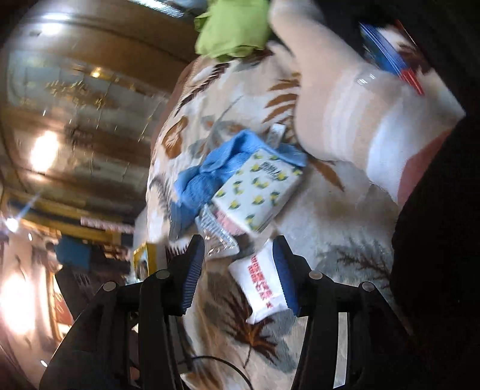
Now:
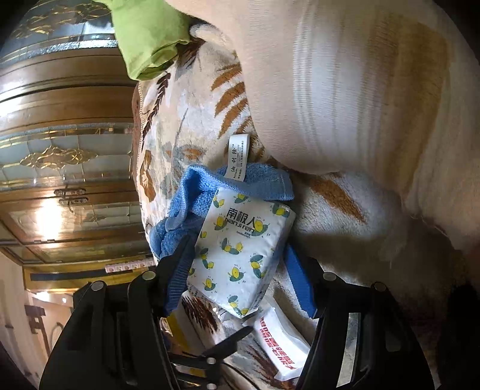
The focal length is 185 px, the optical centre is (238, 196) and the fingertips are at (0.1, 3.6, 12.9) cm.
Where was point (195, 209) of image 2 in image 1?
[230, 162]
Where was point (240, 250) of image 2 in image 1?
[266, 186]
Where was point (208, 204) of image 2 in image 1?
[243, 159]
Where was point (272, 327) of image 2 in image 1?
[263, 261]
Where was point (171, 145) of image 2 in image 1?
[215, 118]
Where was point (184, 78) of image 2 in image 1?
[245, 73]
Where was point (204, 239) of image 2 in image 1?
[240, 175]
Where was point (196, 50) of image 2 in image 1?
[262, 57]
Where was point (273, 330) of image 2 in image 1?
[264, 264]
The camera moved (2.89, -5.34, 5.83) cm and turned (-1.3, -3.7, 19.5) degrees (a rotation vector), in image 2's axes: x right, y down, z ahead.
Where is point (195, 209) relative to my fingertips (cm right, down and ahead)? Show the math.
Match in image 1: (230, 162)
Lens distortion: small
Without the rotation = (230, 162) rotated by (1.3, 3.7, -19.5) degrees = (230, 160)
Parallax in y = 160 - 209 = -49 px
Pixels from centre = 160 - 196 = -36 px
Depth = (focal length · move down - pixels from centre · move ahead) / parallax = (185 · (-5.34) - (-36) · 5.83) / (-49) = (-987.9 - (-209.88)) / (-49) = -778.02 / (-49) = 15.9 cm
Right of the camera = (x - centre x) · depth / focal length = (195 - 238) · 15.9 / 185 = -3.7 cm
Down from the camera = (y - centre y) · depth / focal length = (209 - 196) · 15.9 / 185 = 1.1 cm
Offset = (right, down, depth) - fingertips = (-3.7, 1.1, 15.9) - (0.1, 3.6, 12.9) = (-3.8, -2.5, 3.0) cm
Is that point where the fingertips would close? no
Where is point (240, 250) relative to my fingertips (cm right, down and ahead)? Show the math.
Match in image 1: (266, 186)
Lens distortion: small
Without the rotation = (266, 186) rotated by (1.3, 3.7, -19.5) degrees = (272, 171)
Parallax in y = 171 - 250 = -79 px
Pixels from centre = 171 - 196 = -25 px
Depth = (focal length · move down - pixels from centre · move ahead) / parallax = (185 · (-5.34) - (-25) · 5.83) / (-79) = (-987.9 - (-145.75)) / (-79) = -842.15 / (-79) = 10.7 cm
Right of the camera = (x - centre x) · depth / focal length = (240 - 238) · 10.7 / 185 = 0.1 cm
Down from the camera = (y - centre y) · depth / focal length = (250 - 196) · 10.7 / 185 = 3.1 cm
Offset = (right, down, depth) - fingertips = (0.1, 3.1, 10.7) - (0.1, 3.6, 12.9) = (0.0, -0.5, -2.2) cm
Is that point where the fingertips would close? yes
